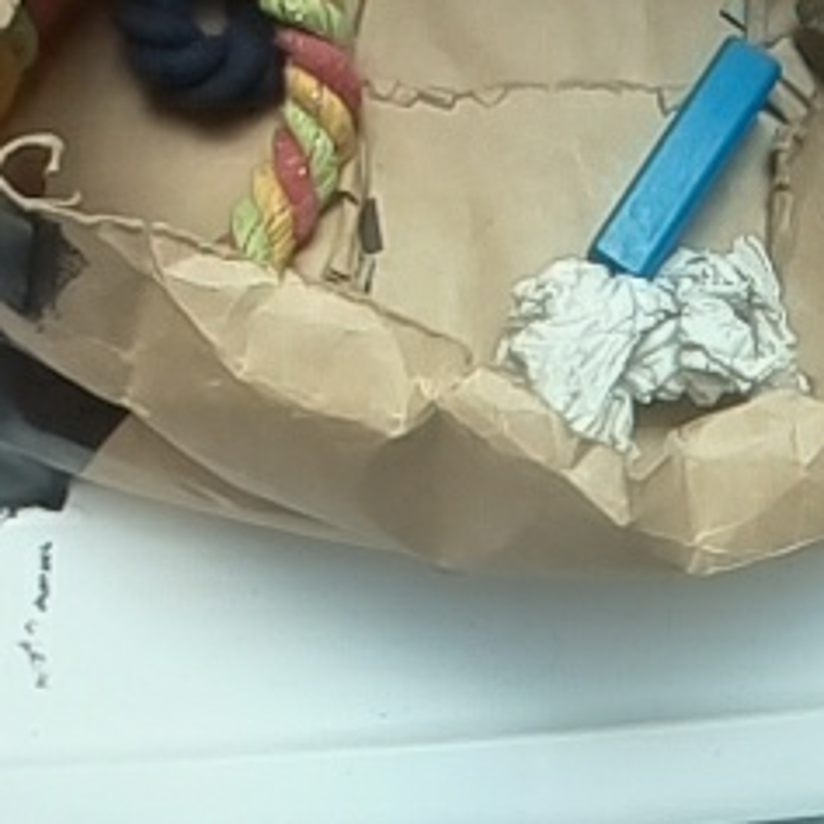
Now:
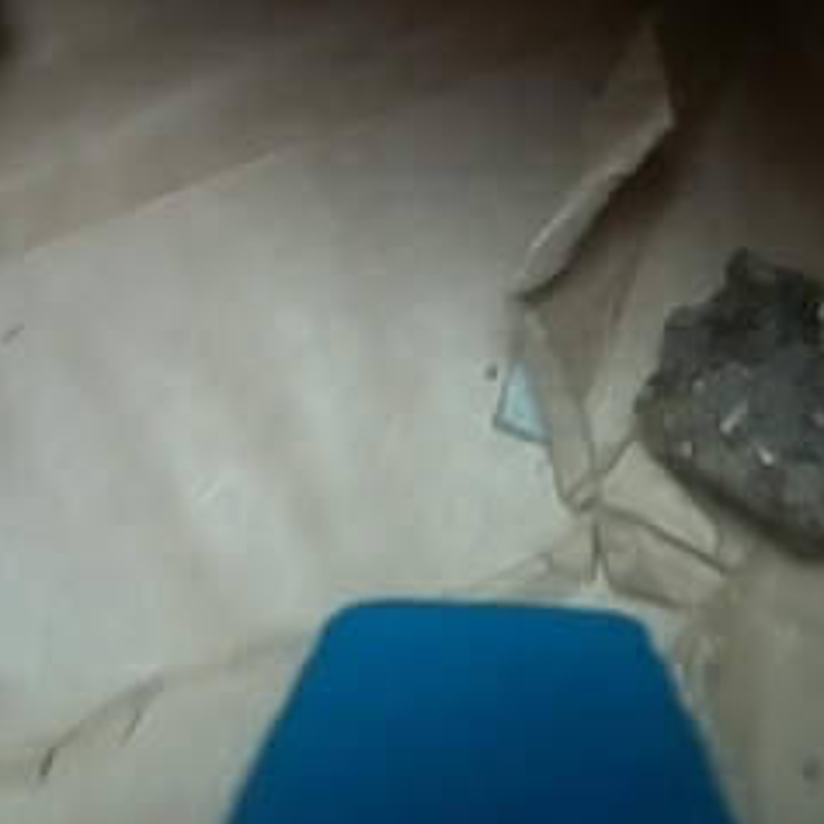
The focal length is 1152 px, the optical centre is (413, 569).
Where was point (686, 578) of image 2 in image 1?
[793, 109]
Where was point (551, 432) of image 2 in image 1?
[748, 21]
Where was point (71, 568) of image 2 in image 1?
[494, 16]
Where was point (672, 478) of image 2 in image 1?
[801, 58]
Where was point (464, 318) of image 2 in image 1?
out of view
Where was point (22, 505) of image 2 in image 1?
out of view
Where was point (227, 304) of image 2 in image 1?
out of view
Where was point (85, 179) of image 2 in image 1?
out of view
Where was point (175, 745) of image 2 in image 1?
[518, 114]
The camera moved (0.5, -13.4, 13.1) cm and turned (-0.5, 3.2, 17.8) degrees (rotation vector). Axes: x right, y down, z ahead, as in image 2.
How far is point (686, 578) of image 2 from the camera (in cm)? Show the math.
Match in image 1: (793, 109)
Lens distortion: too large to triangulate
Depth ≈ 14.4 cm
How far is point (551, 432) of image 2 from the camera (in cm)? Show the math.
Match in image 1: (748, 21)
Lens distortion: too large to triangulate
Depth ≈ 14.4 cm
